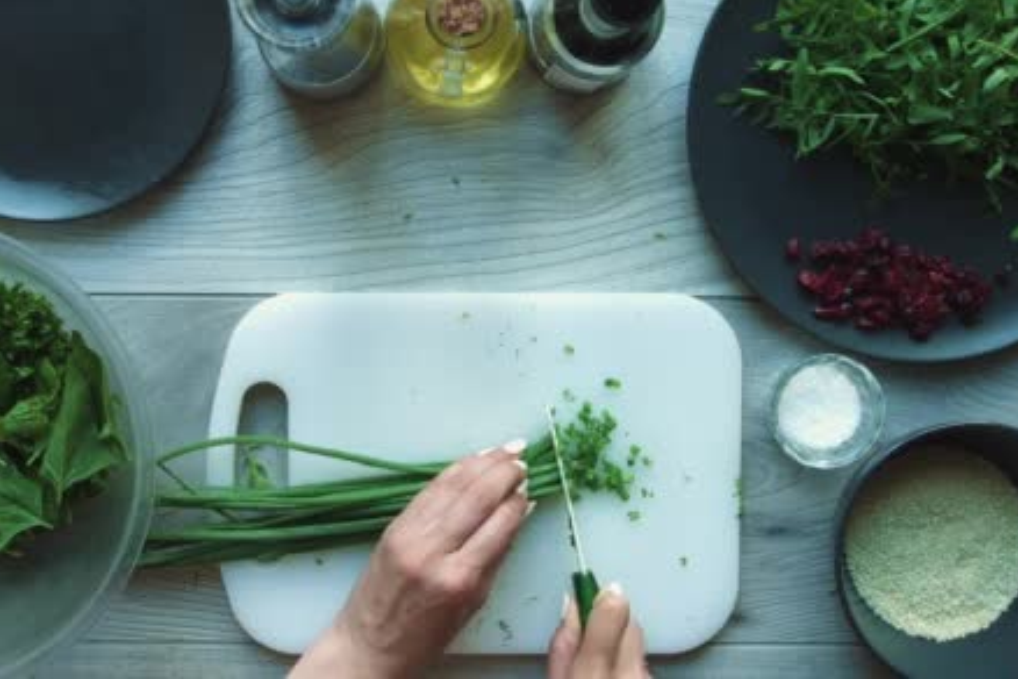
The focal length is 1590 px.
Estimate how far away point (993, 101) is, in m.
0.909
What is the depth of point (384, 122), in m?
0.976
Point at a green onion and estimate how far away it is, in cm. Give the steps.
Position in the image: (345, 501)
Edges: (154, 529), (633, 449)
Apparent size = √((633 − 154)² + (529 − 449)²) = 486 px
Real size ≈ 28.9 cm
Depth = focal length × real size / apparent size = 1590 × 28.9 / 486 = 94.5 cm
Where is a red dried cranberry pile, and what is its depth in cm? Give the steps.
Position in the image: (889, 284)
Edges: (789, 259), (986, 303)
Apparent size = √((986 − 789)² + (303 − 259)²) = 202 px
Real size ≈ 12.2 cm
Depth = focal length × real size / apparent size = 1590 × 12.2 / 202 = 96.0 cm
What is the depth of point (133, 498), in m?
0.904
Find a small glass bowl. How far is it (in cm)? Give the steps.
Position in the image: (863, 422)
Edges: (796, 459), (870, 370)
Apparent size = √((870 − 796)² + (459 − 370)²) = 116 px
Real size ≈ 7.0 cm
Depth = focal length × real size / apparent size = 1590 × 7.0 / 116 = 95.9 cm
